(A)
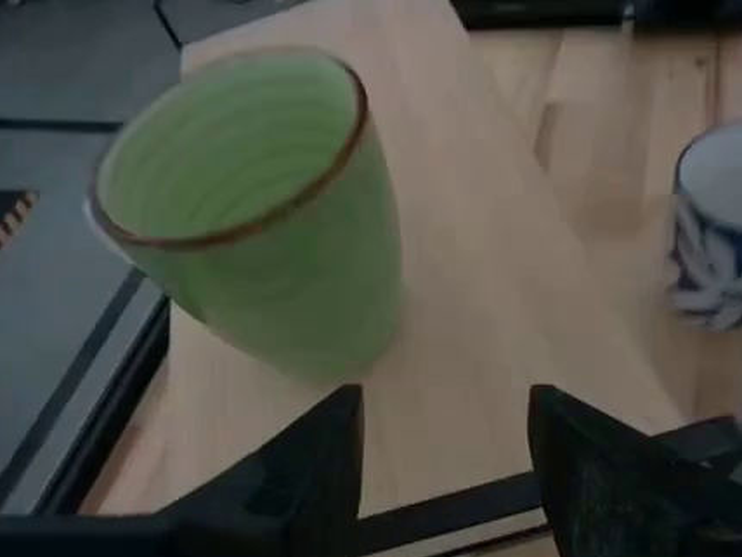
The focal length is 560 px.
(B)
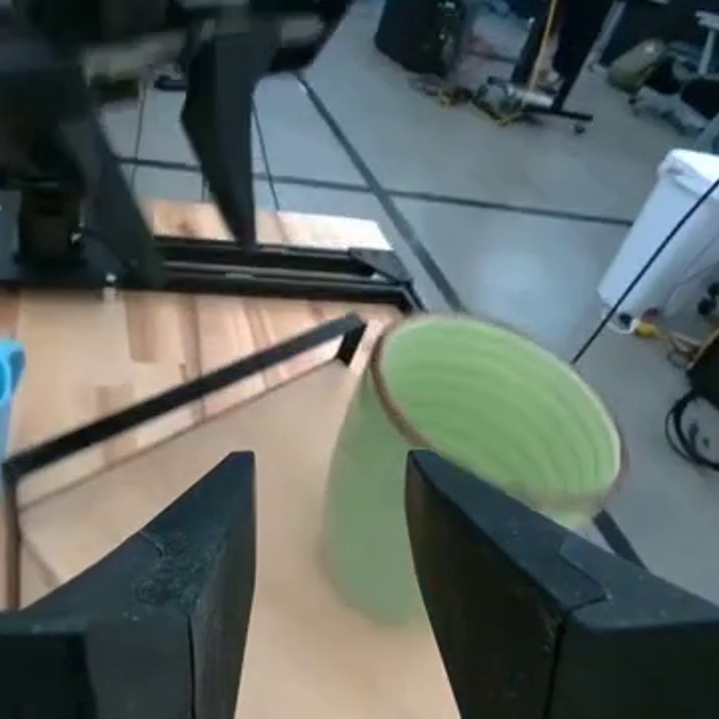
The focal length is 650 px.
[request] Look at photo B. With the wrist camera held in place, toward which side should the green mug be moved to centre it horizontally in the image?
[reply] left
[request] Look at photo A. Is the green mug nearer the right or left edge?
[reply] left
